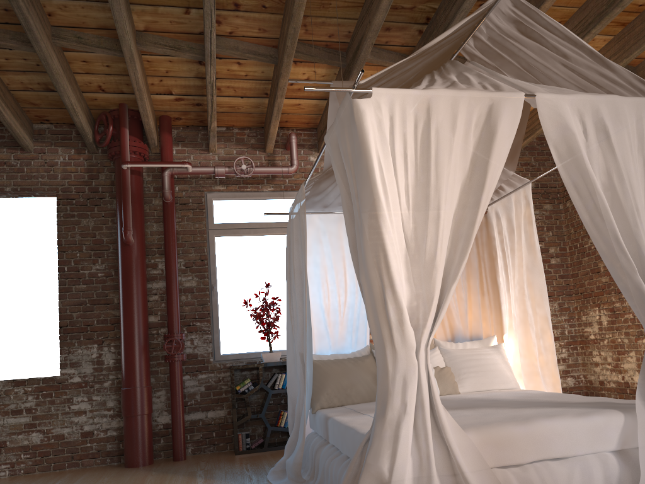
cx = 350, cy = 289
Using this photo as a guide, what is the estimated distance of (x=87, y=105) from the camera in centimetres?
521

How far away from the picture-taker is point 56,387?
5.27m

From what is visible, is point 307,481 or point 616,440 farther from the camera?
point 307,481

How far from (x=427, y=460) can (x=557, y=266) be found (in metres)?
4.93

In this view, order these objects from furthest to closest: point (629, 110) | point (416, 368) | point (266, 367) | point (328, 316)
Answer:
point (266, 367), point (328, 316), point (629, 110), point (416, 368)

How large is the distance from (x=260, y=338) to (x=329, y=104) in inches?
114

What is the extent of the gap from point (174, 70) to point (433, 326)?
3599 millimetres

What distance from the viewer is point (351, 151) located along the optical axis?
105 inches

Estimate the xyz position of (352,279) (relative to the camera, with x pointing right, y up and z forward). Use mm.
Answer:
(19, 90, 4718)

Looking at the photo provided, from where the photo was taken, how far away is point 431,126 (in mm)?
2563

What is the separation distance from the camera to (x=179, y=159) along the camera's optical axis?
579 centimetres

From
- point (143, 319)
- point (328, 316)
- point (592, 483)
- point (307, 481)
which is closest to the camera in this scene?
point (592, 483)

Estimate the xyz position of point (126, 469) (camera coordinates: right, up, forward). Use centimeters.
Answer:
(-201, -162, 502)

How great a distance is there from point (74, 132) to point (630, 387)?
248 inches

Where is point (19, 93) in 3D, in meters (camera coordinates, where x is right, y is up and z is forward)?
(-2.95, 1.75, 4.94)

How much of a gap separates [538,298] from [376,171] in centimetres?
244

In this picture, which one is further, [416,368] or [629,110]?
[629,110]

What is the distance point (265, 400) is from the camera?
5465 mm

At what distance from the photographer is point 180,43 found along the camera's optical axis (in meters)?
4.40

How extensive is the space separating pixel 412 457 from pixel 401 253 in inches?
35.6

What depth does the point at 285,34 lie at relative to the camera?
13.6 ft

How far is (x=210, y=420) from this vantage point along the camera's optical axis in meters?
5.55

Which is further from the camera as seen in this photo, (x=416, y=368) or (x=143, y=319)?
(x=143, y=319)
